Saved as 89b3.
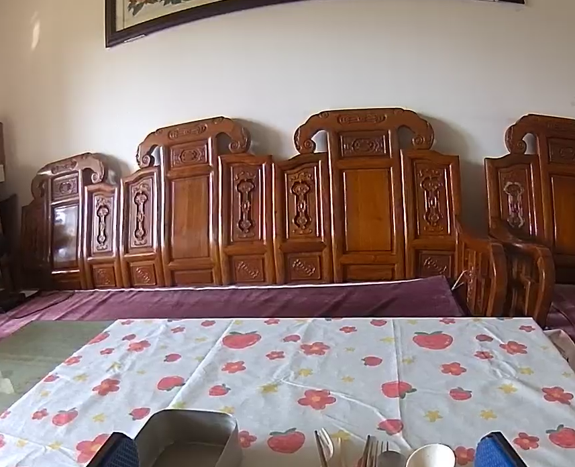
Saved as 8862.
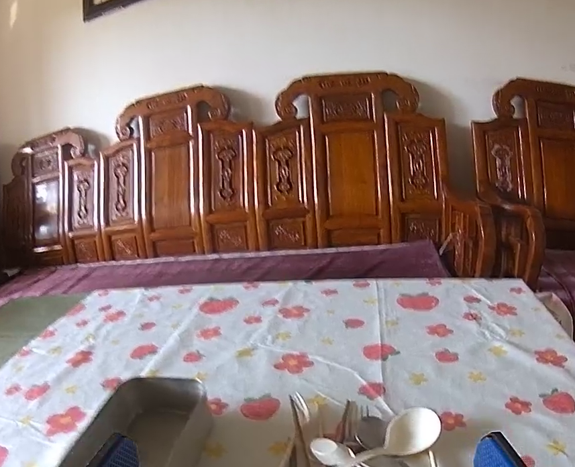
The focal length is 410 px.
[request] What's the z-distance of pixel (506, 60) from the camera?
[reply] Roughly 1.36 metres.
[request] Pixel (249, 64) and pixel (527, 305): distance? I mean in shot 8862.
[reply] approx 1.34 metres
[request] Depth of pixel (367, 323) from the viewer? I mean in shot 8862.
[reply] It's about 0.67 metres away.
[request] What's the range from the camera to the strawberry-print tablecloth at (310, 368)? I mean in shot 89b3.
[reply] It's 0.69 metres away.
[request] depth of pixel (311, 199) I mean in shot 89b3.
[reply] Roughly 1.58 metres from the viewpoint.
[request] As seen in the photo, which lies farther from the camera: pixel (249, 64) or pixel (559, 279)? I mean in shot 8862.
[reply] The more distant is pixel (249, 64).
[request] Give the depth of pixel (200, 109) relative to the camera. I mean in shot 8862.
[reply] It's roughly 1.60 metres from the lens.
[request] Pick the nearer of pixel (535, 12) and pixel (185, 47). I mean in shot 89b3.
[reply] Pixel (535, 12) is in front.
